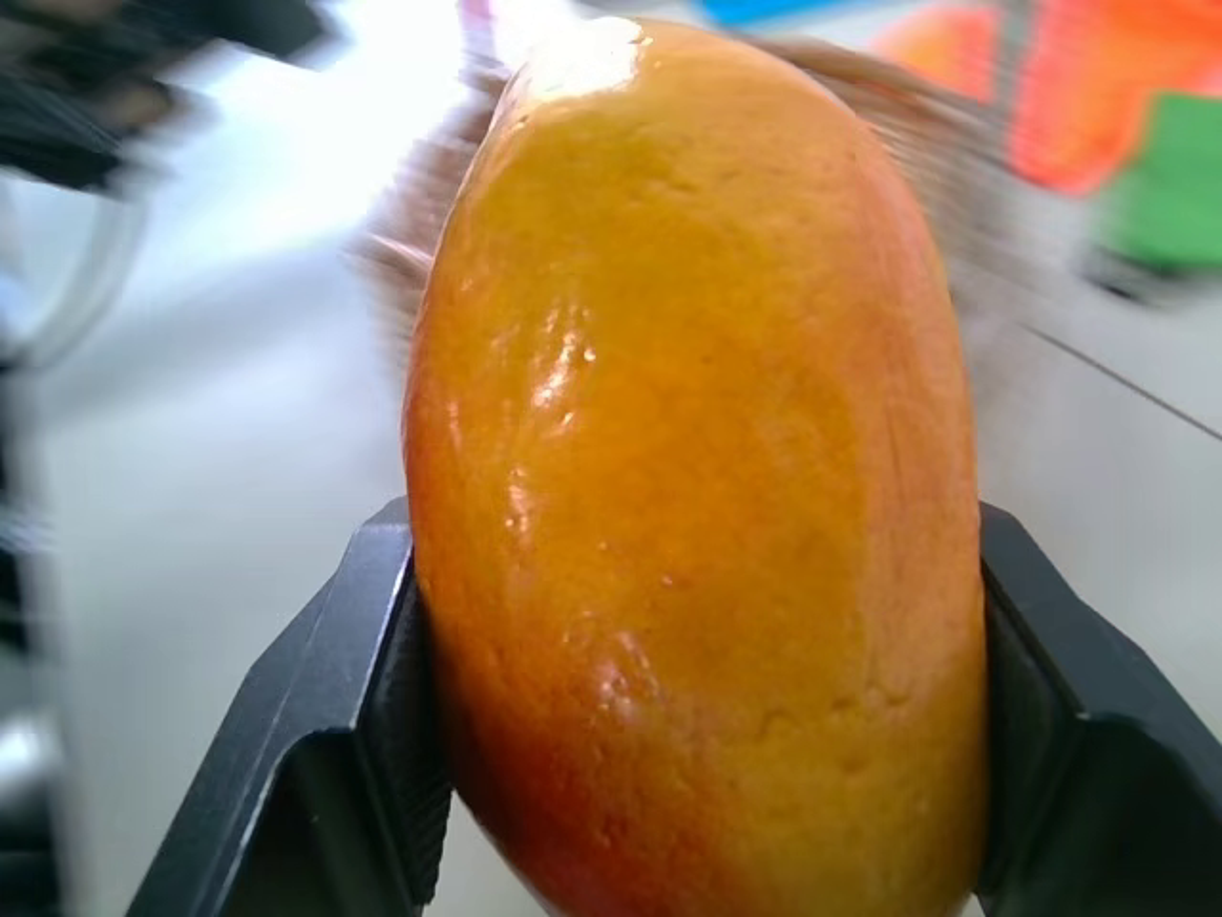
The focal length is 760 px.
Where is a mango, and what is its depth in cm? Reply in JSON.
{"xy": [697, 478], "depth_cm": 5.6}
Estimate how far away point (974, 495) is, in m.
0.07
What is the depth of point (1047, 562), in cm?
7.1
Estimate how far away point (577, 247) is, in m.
0.06
